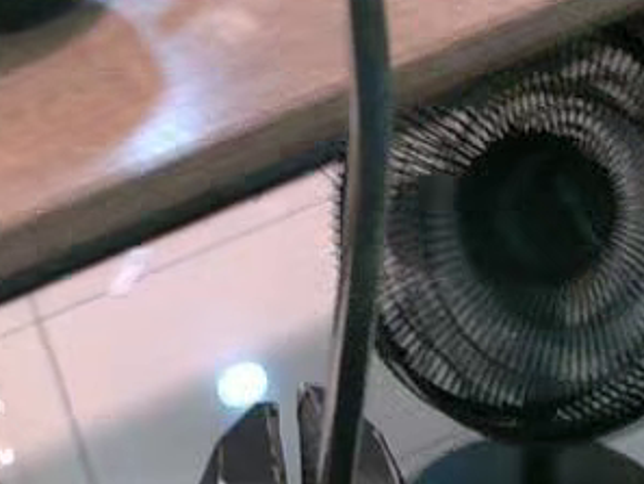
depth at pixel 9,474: 1075 millimeters
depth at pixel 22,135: 326 millimeters
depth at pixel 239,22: 369 millimeters
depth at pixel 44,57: 379 millimeters
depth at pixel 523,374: 640 millimeters
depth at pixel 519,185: 649 millimeters
